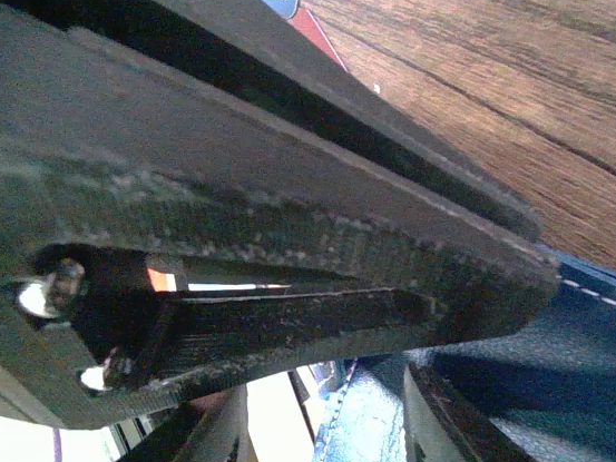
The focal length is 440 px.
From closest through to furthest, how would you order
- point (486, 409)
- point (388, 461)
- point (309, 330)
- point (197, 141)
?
point (197, 141), point (309, 330), point (486, 409), point (388, 461)

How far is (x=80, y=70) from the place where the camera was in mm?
39

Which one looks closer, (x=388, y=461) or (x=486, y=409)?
(x=486, y=409)

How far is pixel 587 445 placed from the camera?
82mm

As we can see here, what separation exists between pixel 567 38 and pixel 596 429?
7.6 centimetres

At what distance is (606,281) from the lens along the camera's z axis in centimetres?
7.9

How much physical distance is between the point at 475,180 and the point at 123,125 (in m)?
0.047

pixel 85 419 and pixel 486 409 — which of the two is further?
pixel 486 409

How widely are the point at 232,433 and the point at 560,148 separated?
0.275 ft

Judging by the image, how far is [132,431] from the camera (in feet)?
0.854

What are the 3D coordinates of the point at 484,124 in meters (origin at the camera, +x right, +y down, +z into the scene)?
(0.040, -0.024, 0.097)

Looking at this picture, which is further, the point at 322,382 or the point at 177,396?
the point at 322,382

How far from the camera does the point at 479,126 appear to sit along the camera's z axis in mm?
98

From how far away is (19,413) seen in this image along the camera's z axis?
6.6cm

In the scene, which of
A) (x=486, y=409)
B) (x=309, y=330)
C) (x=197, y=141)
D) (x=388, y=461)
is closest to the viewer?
(x=197, y=141)

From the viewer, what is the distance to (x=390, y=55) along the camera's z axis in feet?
0.372

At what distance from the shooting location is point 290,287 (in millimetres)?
76

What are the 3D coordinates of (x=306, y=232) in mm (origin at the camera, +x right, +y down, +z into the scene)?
(0, 0, 45)

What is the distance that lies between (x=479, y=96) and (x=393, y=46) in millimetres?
29

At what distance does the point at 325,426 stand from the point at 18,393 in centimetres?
9.6

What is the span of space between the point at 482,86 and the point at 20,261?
9.3cm

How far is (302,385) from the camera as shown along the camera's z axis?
0.480 feet

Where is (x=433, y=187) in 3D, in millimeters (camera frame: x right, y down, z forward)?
(18, -6, 62)
